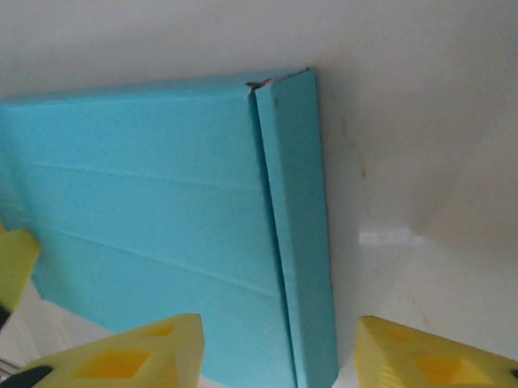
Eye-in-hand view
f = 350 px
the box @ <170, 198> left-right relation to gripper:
left
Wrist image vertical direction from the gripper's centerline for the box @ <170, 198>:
up
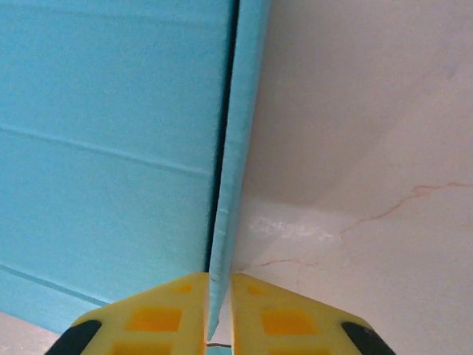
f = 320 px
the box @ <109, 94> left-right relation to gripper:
left
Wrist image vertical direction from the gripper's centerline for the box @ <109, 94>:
up
